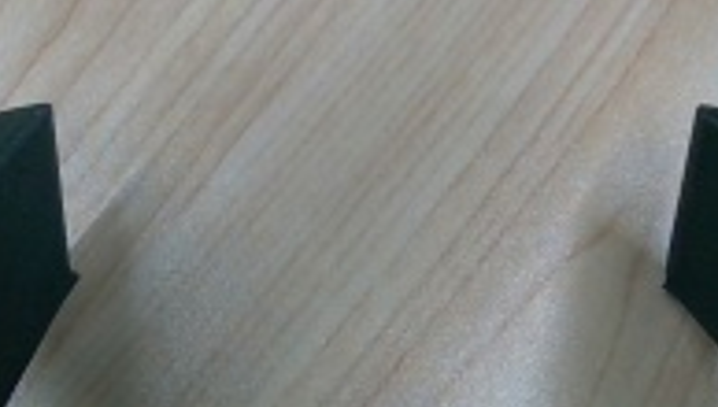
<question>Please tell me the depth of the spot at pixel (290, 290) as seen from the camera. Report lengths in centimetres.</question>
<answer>10.4 centimetres.</answer>
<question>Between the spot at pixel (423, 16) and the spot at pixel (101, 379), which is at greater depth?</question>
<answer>The spot at pixel (423, 16).</answer>
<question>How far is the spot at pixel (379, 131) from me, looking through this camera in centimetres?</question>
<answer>11.3 centimetres.</answer>
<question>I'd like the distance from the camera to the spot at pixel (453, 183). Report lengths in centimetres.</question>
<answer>11.1 centimetres.</answer>
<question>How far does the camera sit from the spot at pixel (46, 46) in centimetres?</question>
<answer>11.4 centimetres.</answer>
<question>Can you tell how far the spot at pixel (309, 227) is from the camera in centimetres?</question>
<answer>10.7 centimetres.</answer>
